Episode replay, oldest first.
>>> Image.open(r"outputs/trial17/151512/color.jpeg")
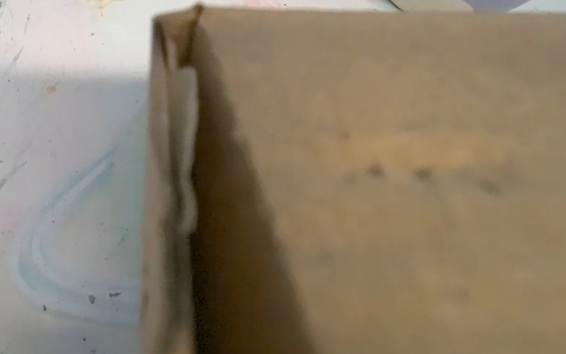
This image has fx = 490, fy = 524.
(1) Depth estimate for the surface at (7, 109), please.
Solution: 220 millimetres
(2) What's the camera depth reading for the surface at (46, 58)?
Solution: 244 millimetres
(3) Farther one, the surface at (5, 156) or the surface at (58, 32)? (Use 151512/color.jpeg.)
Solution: the surface at (58, 32)
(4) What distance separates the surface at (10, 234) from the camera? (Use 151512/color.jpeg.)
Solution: 188 millimetres
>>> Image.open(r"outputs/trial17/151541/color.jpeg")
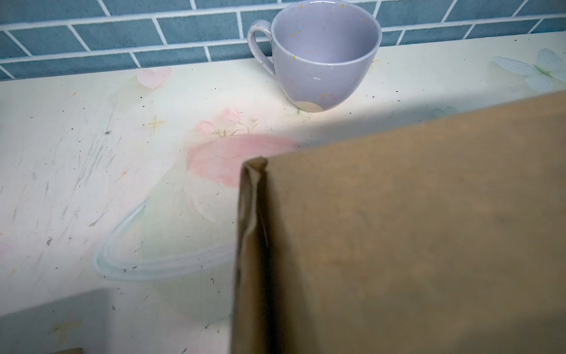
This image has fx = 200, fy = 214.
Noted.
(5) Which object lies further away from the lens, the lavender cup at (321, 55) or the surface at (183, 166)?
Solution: the lavender cup at (321, 55)
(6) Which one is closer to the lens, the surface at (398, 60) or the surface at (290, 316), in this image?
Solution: the surface at (290, 316)
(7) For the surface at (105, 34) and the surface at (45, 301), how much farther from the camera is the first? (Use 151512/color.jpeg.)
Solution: 86 millimetres
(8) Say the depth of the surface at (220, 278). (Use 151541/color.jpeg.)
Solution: 186 millimetres
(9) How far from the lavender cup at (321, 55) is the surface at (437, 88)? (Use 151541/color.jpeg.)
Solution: 175 millimetres
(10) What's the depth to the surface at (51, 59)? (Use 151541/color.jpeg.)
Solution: 333 millimetres
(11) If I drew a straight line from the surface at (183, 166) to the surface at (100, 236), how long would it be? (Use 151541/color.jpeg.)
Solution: 105 millimetres
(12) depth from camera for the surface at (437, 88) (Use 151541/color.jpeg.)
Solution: 288 millimetres
